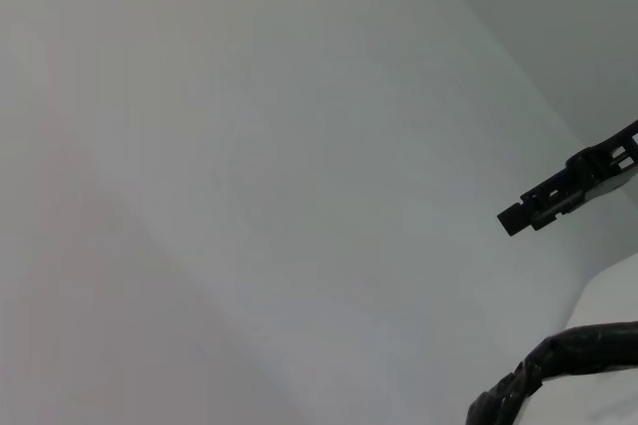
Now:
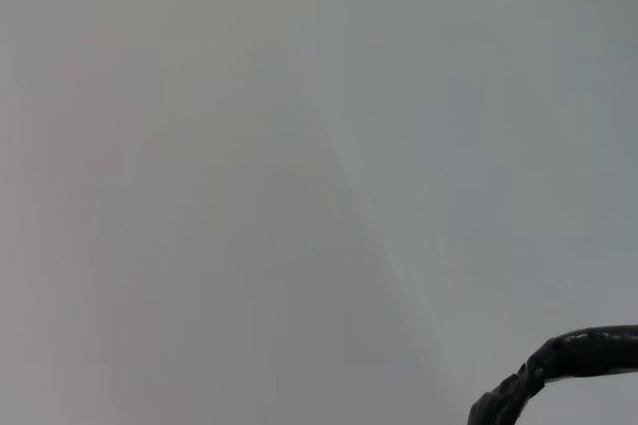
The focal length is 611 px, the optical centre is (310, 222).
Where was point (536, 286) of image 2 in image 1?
[322, 223]
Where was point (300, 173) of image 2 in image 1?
[20, 171]
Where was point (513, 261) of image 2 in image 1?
[293, 204]
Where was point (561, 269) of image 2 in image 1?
[340, 199]
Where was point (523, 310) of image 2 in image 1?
[315, 251]
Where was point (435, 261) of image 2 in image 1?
[212, 227]
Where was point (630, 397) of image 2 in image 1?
[433, 301]
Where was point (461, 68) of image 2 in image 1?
[186, 15]
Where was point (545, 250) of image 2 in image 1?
[321, 185]
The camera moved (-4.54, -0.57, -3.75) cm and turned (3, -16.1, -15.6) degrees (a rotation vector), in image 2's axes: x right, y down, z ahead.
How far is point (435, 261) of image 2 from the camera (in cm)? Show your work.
Same point in image 1: (212, 227)
Lens distortion: small
Corrected for the turn = (212, 227) rotated by (-3, 16.1, 15.6) degrees = (381, 256)
Disparity in x = 381 − 435 = -54 px
Pixels from centre = 381 − 310 = 71 px
Depth = (focal length × move right − pixels from centre × move ahead) ÷ disparity = (611 × (-4.54) − 71 × (-3.75)) ÷ (-54) = (-2773.94 − (-266.25)) ÷ (-54) = -2507.69 ÷ (-54) = 46.4 cm
